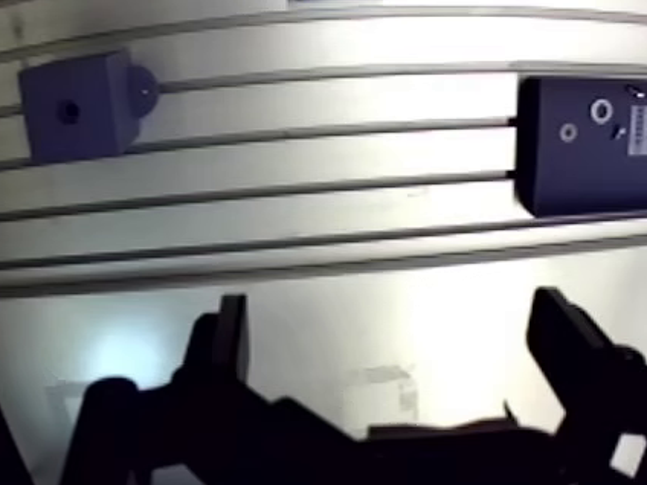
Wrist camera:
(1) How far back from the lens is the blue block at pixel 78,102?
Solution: 15.7in
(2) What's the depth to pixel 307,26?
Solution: 18.0in
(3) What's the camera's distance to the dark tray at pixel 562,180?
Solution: 20.4in
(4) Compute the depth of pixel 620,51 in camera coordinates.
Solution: 19.0in
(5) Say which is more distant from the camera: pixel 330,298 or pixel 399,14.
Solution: Pixel 330,298
